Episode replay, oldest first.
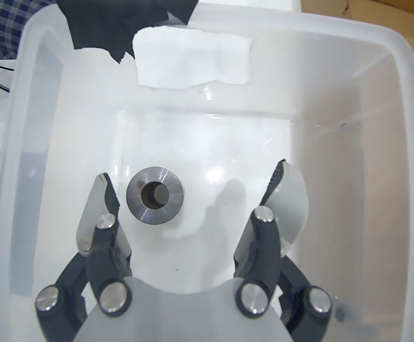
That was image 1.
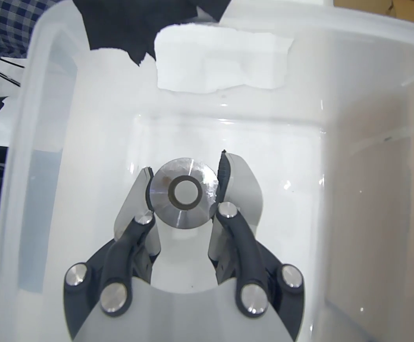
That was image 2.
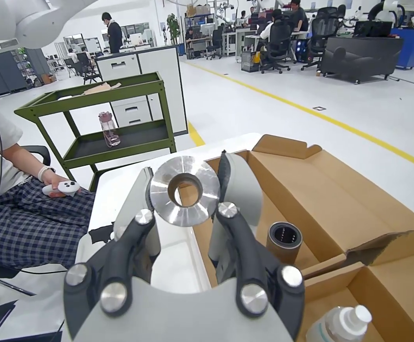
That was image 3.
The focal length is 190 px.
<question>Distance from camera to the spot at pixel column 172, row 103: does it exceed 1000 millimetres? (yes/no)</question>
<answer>yes</answer>
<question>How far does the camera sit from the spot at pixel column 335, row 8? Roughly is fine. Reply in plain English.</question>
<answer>Roughly 3205 millimetres.</answer>
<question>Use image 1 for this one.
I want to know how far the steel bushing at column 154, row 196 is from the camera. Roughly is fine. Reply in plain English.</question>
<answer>That's 125 millimetres.</answer>
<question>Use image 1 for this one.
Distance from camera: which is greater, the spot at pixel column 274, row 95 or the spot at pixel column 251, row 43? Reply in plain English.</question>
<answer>The spot at pixel column 274, row 95 is farther.</answer>
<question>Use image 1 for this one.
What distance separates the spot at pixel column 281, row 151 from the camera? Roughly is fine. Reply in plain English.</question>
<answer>184 millimetres or so.</answer>
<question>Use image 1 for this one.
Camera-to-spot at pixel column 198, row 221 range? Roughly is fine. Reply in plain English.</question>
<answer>Its depth is about 171 millimetres.</answer>
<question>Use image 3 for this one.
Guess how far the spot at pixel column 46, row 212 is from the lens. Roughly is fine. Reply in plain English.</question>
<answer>Looks like 590 millimetres.</answer>
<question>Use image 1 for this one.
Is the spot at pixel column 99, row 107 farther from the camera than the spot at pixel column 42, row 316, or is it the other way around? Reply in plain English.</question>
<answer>I'd go with the spot at pixel column 99, row 107.</answer>
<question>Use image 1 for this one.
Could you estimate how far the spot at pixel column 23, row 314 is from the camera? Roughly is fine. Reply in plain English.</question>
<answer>Depth: 75 millimetres.</answer>
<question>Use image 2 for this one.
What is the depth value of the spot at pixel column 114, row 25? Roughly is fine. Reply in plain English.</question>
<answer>Its depth is about 79 millimetres.</answer>
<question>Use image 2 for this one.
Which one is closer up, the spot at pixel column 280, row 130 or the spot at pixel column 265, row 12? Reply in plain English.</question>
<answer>The spot at pixel column 265, row 12 is in front.</answer>
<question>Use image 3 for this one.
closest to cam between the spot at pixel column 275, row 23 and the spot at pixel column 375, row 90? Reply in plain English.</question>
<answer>That's the spot at pixel column 375, row 90.</answer>
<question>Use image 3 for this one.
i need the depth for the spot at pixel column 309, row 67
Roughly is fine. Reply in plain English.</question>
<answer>4274 millimetres from the camera.</answer>
